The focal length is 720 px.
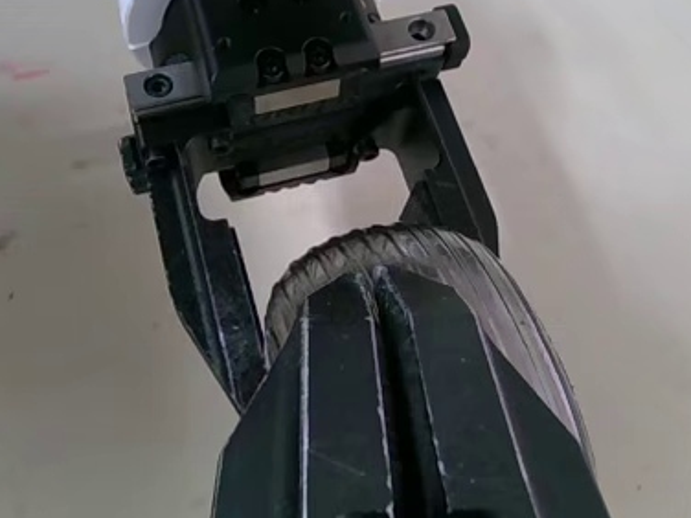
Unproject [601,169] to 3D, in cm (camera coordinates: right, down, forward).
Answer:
(8.7, -3.0, 24.8)

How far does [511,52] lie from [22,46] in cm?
18.8

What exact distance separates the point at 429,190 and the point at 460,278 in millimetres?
48

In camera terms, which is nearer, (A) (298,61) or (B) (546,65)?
(A) (298,61)

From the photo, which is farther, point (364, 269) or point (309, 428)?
point (364, 269)

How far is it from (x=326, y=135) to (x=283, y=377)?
110 mm

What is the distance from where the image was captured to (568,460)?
0.210ft

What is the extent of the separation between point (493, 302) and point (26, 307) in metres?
0.16

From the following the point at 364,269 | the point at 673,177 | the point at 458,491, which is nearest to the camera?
the point at 458,491

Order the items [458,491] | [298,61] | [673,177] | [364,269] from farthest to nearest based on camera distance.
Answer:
1. [673,177]
2. [298,61]
3. [364,269]
4. [458,491]

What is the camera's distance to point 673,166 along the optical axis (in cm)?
25.0

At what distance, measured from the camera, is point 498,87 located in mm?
265

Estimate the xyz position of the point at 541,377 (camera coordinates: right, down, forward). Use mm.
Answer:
(27, 16, 100)

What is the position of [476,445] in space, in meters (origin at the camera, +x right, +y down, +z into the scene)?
(0.011, 0.016, 0.063)

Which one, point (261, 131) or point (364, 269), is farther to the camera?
point (261, 131)

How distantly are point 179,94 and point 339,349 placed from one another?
91 mm

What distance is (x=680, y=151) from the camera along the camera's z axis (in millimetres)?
253

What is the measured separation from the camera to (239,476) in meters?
0.06

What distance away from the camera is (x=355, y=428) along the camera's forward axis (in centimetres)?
6.3

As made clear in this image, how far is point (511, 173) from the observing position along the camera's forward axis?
0.24 metres

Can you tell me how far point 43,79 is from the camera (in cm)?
26.1

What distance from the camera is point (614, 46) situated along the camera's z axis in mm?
278

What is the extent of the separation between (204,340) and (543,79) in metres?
0.18
